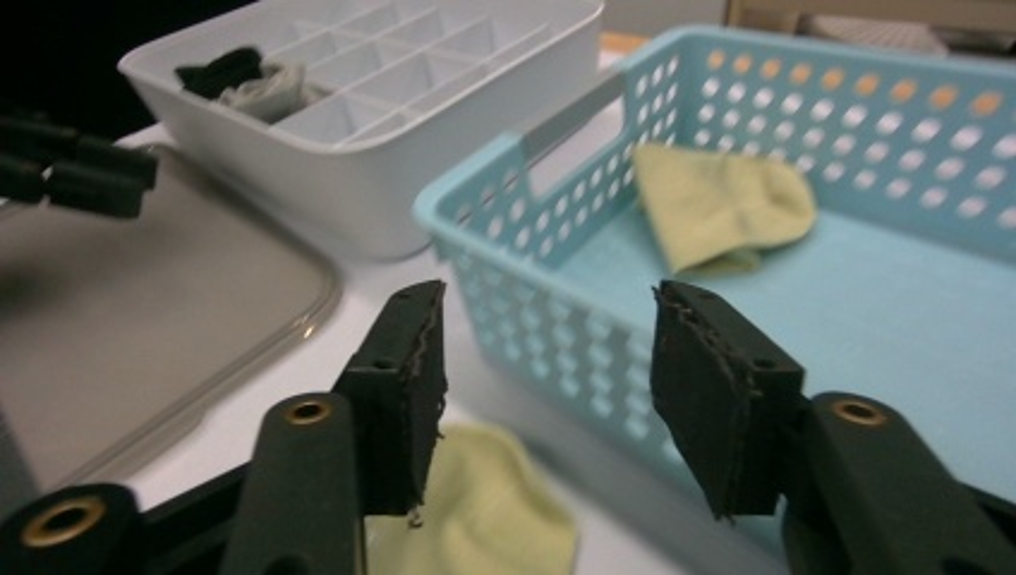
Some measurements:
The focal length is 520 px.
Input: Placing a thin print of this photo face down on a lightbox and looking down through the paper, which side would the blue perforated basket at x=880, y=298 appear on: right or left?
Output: Left.
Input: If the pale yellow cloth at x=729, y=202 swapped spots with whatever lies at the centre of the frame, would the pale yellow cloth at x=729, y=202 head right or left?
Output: Left.
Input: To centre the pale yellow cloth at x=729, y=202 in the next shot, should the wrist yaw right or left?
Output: Right.
